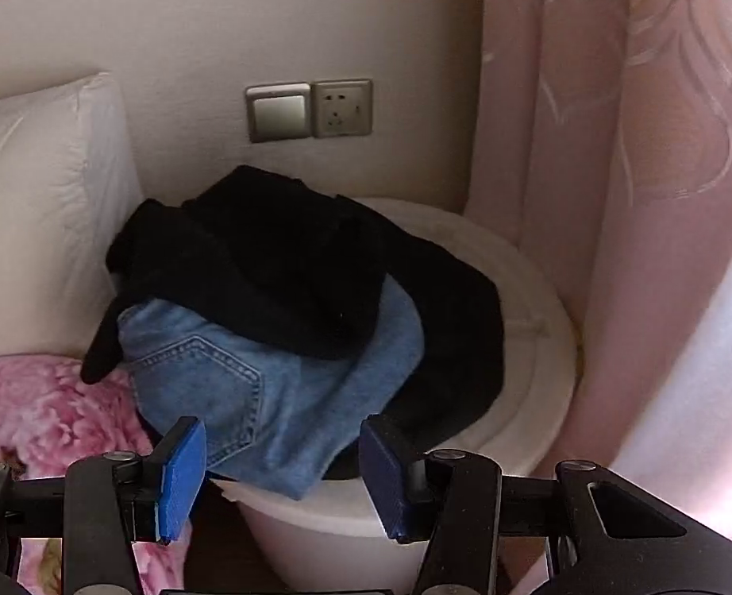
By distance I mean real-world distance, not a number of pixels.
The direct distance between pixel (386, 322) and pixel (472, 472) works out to 566 mm.
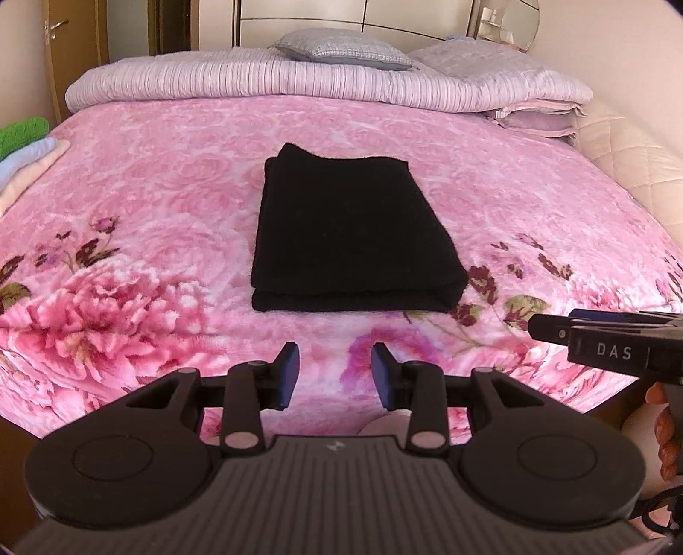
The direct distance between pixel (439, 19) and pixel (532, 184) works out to 2122 mm.
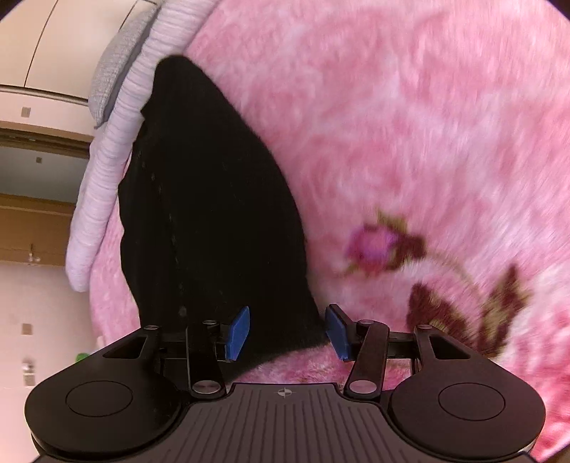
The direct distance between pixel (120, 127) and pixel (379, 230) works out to 734 mm.
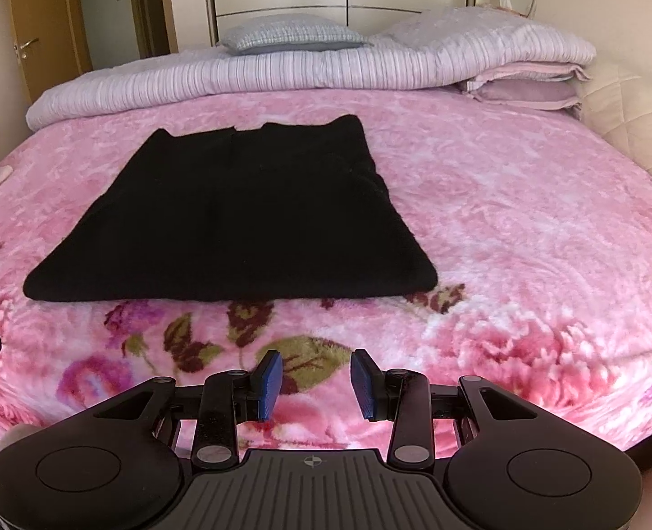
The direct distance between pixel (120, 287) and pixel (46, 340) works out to 107 mm.
